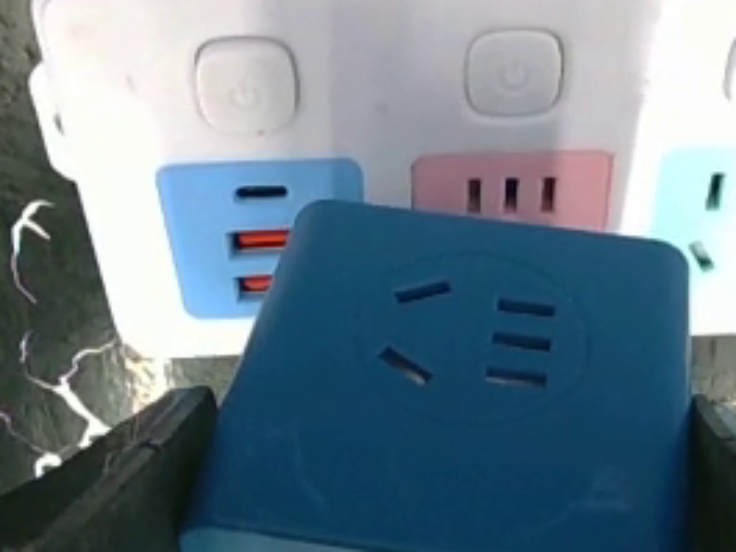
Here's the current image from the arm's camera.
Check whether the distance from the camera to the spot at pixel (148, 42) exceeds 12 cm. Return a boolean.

true

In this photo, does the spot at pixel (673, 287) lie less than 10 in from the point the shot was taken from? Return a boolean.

true

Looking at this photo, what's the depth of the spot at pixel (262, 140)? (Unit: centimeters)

The spot at pixel (262, 140) sits about 17.6 cm away.

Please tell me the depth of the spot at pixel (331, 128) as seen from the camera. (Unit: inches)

It's about 6.9 in away.

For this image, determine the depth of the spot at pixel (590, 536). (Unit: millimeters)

117 mm.

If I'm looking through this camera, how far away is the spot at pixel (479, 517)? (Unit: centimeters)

It's 11.9 cm away.

